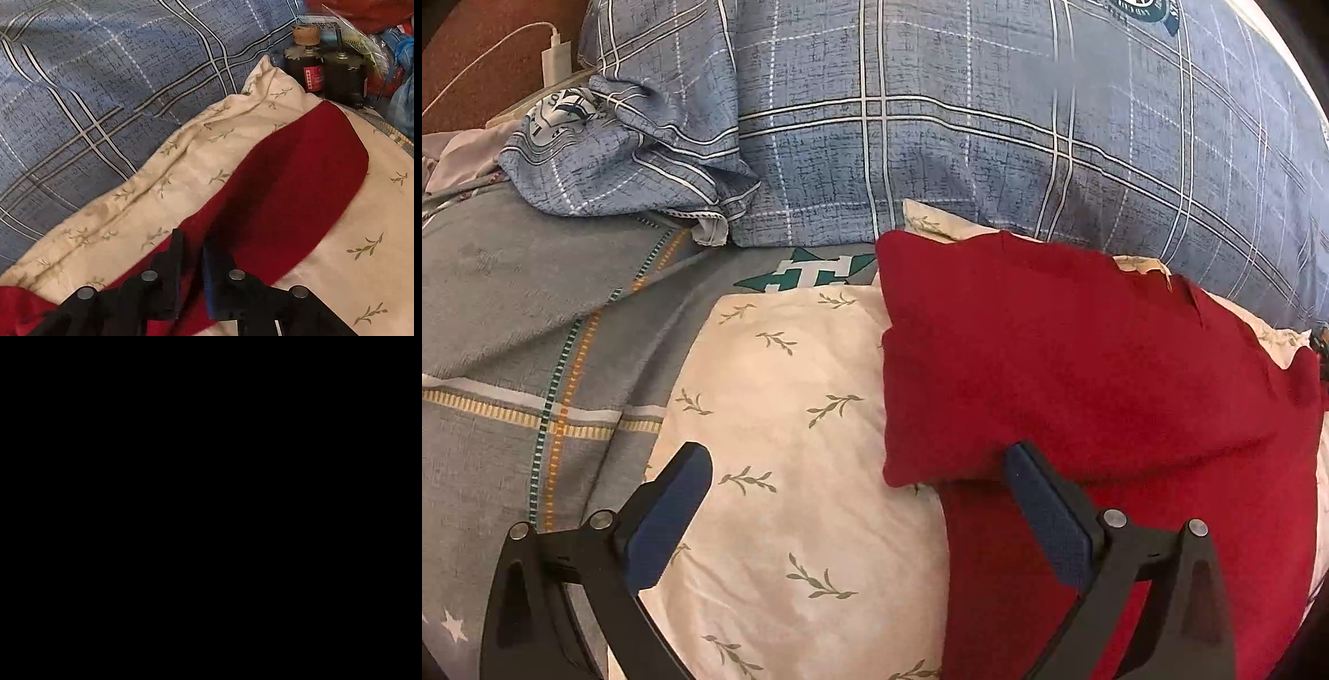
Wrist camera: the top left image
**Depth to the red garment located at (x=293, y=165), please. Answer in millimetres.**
156

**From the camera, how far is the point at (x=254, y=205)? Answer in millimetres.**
143

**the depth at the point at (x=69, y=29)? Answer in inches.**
5.5

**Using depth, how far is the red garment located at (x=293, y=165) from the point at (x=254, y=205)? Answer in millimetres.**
47

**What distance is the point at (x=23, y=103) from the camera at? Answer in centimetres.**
14.7

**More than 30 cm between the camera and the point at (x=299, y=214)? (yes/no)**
No.

